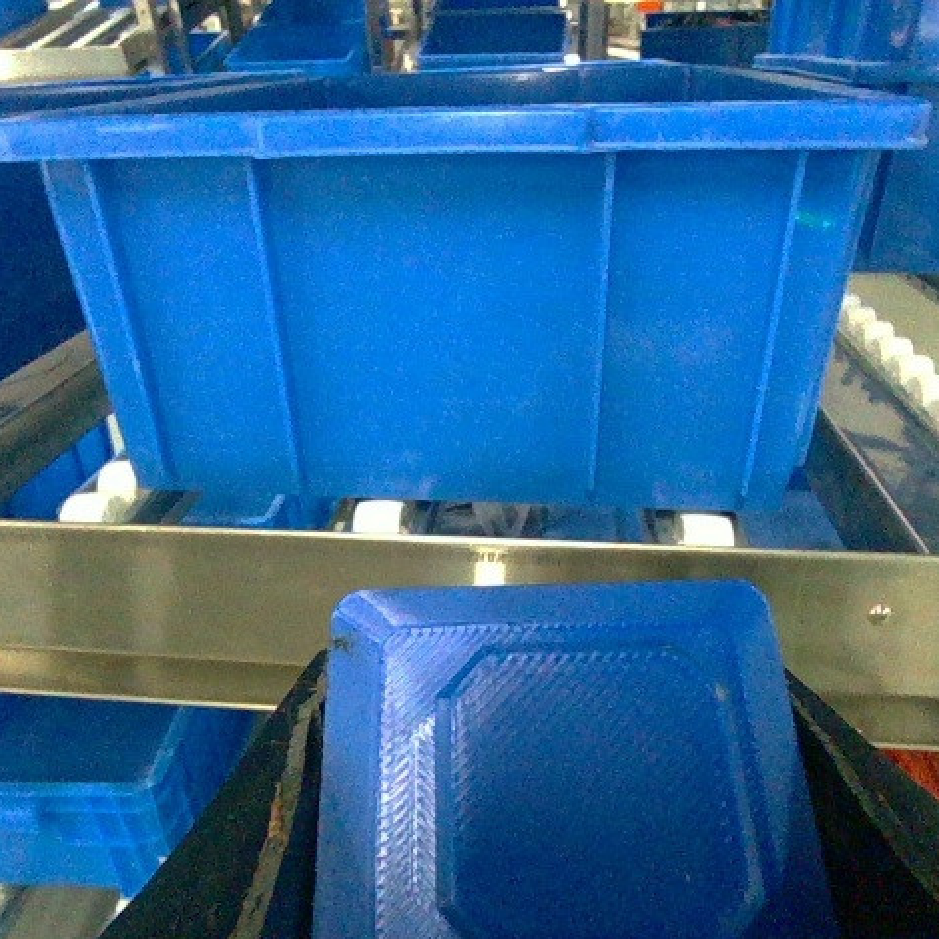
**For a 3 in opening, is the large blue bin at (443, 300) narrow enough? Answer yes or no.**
No

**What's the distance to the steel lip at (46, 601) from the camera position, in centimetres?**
36.2 cm

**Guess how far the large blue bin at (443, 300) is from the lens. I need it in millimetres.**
323 mm

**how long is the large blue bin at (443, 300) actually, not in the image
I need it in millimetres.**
308 mm

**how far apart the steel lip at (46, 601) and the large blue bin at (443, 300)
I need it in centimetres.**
22.3 cm

